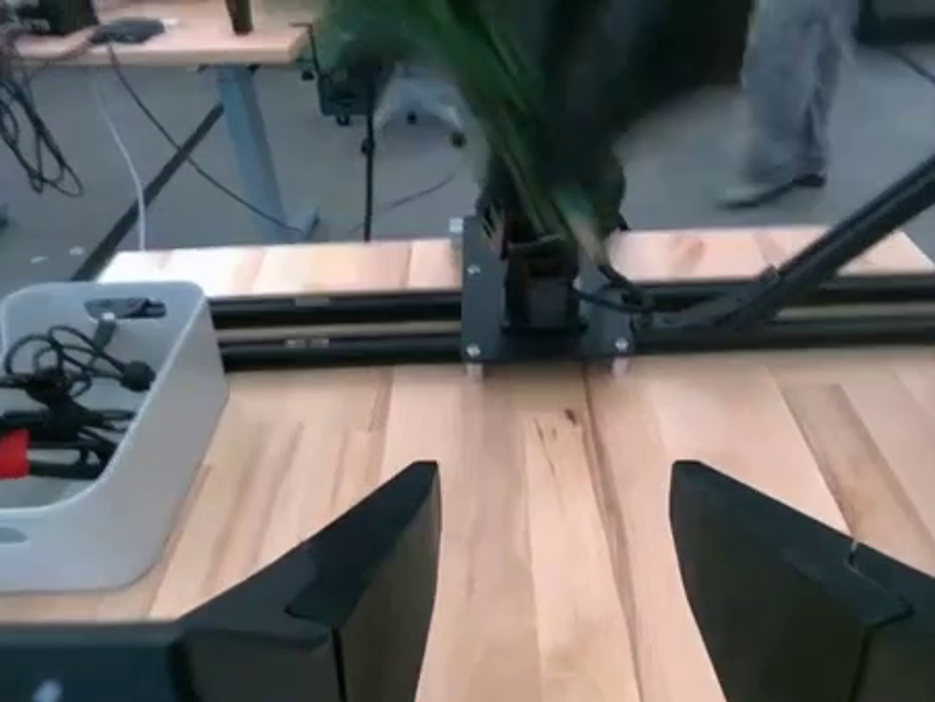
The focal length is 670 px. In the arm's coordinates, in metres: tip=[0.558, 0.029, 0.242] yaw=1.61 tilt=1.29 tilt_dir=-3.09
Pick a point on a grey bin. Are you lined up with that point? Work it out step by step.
Grey bin: at (29, 448)
Spot straight below the gripper: below the image
Error right in the image ≈ -0.294 m
Error up in the image ≈ 0.214 m
Image right, in the arm's axes = (cos(yaw), sin(yaw)) = (cos(1.61), sin(1.61)) = (-0.039, 0.999)
Image up, in the arm's axes = (-sin(yaw), cos(yaw)) = (-0.999, -0.039)
Move = error right · image right + error up · image up = -0.294 · (-0.039, 0.999) + 0.214 · (-0.999, -0.039) = (-0.202, -0.302) m
Goal = tip + move = (0.558, 0.029) + (-0.202, -0.302) = (0.356, -0.273) m
Distance to move = √((-0.202)² + (-0.302)²) = 0.363 m
Lined up (within 0.02 m)? 0.363 ≥ 0.02, so no
